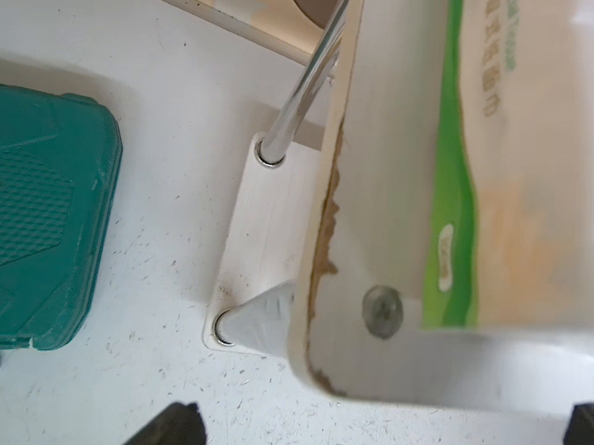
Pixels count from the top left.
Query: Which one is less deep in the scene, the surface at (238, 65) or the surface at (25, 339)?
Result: The surface at (25, 339)
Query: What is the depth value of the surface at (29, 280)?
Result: 0.338 metres
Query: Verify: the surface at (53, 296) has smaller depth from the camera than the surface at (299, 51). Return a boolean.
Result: True
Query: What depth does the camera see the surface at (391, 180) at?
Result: 0.104 metres
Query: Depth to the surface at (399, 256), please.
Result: 0.100 metres
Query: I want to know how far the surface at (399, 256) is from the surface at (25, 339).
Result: 0.333 metres
